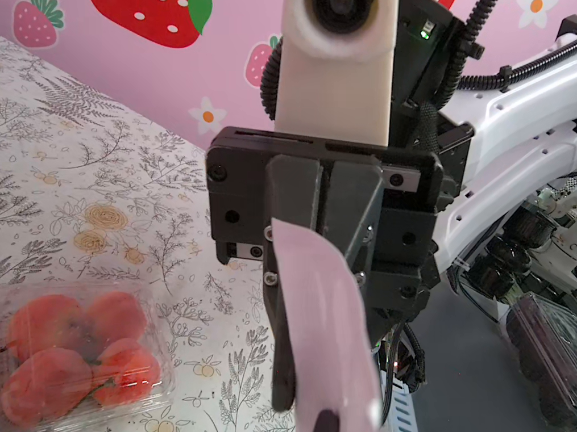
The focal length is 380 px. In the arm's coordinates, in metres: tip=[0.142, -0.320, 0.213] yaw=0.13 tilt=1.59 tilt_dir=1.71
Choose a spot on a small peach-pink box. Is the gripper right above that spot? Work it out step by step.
Small peach-pink box: pixel (79, 354)
Where the gripper would land: below the picture
Error right in the picture ≈ -0.099 m
Error up in the picture ≈ 0.112 m
Picture right, in the arm's axes = (cos(yaw), sin(yaw)) = (cos(0.13), sin(0.13)) = (0.992, 0.130)
Picture up, in the arm's axes = (-sin(yaw), cos(yaw)) = (-0.130, 0.992)
Move = error right × picture right + error up × picture up = -0.099 × (0.992, 0.130) + 0.112 × (-0.130, 0.992) = (-0.113, 0.098) m
New position = tip + move = (0.142, -0.320) + (-0.113, 0.098) = (0.029, -0.222) m
Length of the move = √((-0.113)² + 0.098²) = 0.150 m
Lined up (within 0.02 m)? 0.150 ≥ 0.02, so no
